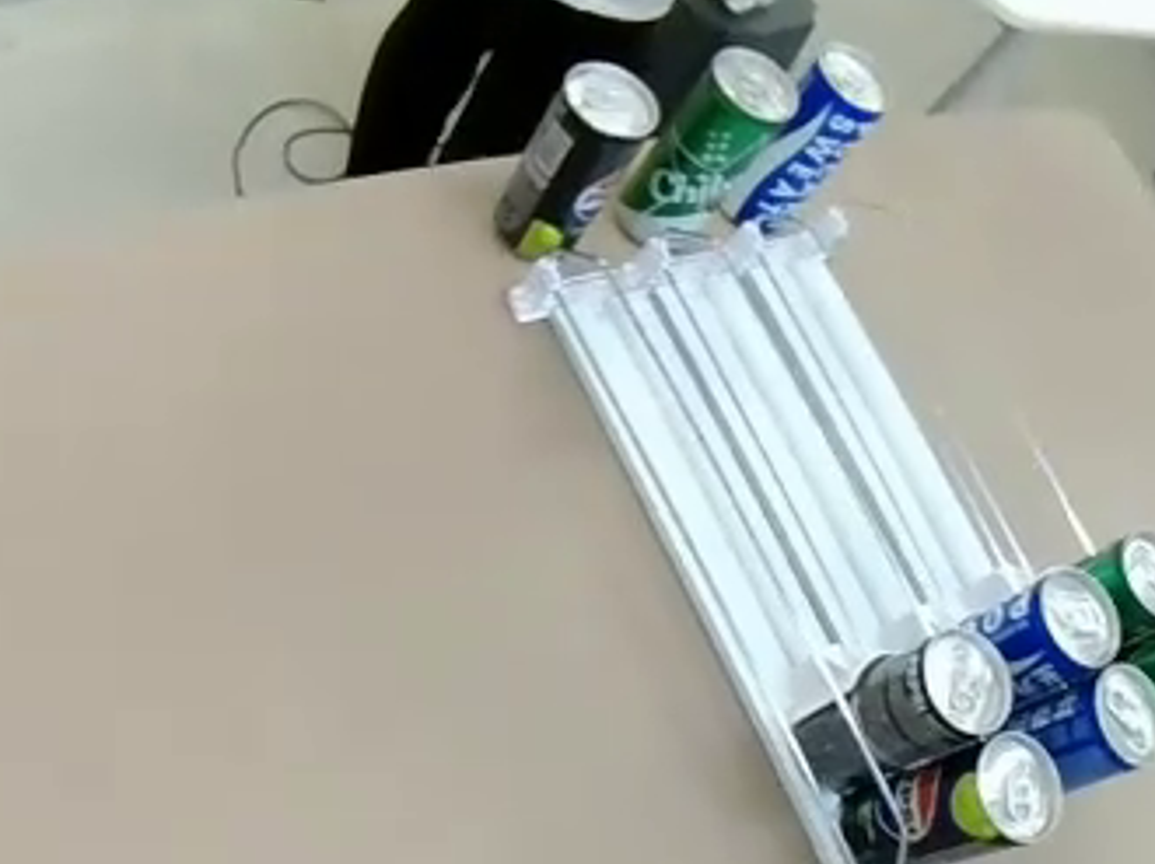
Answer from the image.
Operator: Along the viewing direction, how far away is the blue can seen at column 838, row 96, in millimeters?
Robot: The blue can seen at column 838, row 96 sits about 684 mm away.
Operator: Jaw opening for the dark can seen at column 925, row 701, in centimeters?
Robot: Maybe 5.4 cm.
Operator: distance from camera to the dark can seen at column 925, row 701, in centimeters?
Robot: 55.2 cm.
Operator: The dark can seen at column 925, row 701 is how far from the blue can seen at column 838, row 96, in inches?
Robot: 14.3 in
